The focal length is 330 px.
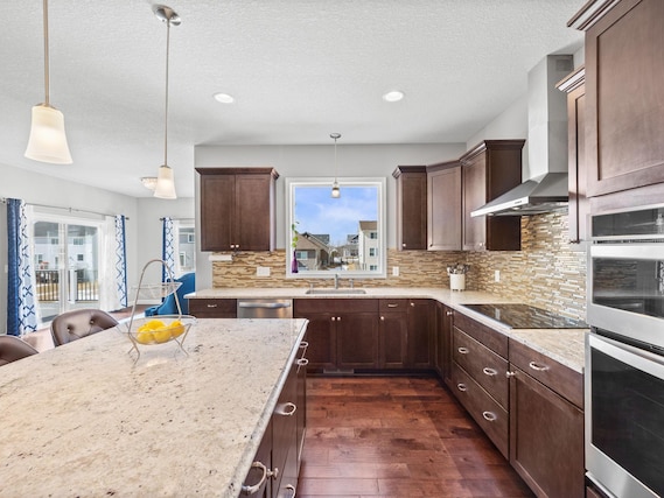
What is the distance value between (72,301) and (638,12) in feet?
26.6

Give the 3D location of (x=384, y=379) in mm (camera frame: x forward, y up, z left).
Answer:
(3305, -1328, -535)

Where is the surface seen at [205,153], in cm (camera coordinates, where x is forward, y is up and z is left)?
(398, 116, 153)

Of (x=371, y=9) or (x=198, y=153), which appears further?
(x=198, y=153)

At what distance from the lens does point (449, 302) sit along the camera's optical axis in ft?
9.36

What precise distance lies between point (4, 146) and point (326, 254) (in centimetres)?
412

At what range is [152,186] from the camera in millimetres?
4155

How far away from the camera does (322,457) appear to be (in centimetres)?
209

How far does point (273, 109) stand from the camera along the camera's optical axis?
2988 mm

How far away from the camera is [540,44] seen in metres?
2.07

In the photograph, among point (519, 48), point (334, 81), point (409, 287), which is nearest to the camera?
point (519, 48)

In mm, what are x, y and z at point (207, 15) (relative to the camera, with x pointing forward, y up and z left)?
(1824, 1300, 695)

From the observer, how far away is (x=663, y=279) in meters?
1.01

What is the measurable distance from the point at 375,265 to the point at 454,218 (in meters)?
1.14

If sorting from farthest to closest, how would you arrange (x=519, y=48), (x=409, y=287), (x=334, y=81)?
(x=409, y=287) > (x=334, y=81) > (x=519, y=48)

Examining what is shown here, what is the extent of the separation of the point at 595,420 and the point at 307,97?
2749 mm

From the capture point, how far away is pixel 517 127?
284 centimetres

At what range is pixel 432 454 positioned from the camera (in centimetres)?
211

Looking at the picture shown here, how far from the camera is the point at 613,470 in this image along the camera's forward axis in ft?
3.77

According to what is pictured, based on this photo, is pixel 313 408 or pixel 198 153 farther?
pixel 198 153

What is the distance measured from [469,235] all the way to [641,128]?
6.69ft

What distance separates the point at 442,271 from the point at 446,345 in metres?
1.16

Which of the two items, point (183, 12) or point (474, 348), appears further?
point (474, 348)
